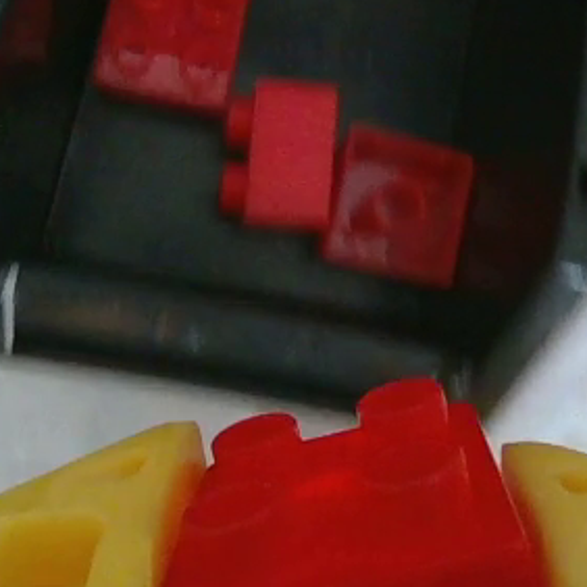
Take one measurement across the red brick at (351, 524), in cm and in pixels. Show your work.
Real size ≈ 2.9 cm
Opposite edges: (180, 524), (525, 524)
Size in the image = 525 − 180 = 345 px
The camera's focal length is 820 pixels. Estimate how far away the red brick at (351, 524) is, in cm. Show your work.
Distance = focal length × real size ÷ size in the image = 820 × 2.9 ÷ 345 = 6.9 cm
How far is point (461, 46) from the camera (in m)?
0.230
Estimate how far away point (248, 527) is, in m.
0.066
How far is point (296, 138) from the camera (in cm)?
18.6
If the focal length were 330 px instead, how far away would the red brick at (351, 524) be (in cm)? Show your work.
Distance = focal length × real size ÷ size in the image = 330 × 2.9 ÷ 345 = 2.8 cm
